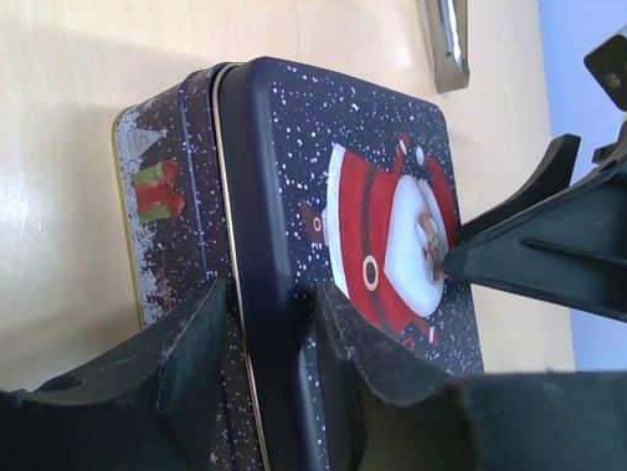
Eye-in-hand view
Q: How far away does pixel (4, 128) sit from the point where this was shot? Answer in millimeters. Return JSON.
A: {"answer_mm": 146}
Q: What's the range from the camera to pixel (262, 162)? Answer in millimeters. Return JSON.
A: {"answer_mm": 138}
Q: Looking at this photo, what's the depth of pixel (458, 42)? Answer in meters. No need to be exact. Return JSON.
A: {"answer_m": 0.41}
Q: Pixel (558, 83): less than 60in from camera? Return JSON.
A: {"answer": true}
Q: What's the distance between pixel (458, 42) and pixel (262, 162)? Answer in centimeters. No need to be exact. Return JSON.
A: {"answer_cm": 34}
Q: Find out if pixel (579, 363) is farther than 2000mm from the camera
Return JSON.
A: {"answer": false}
